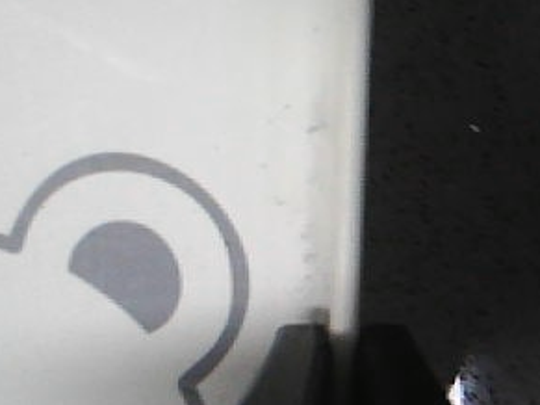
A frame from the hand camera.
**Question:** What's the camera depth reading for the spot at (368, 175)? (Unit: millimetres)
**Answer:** ~272 mm

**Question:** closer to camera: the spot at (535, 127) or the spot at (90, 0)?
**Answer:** The spot at (90, 0)

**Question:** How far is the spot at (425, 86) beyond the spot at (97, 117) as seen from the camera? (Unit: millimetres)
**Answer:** ~128 mm

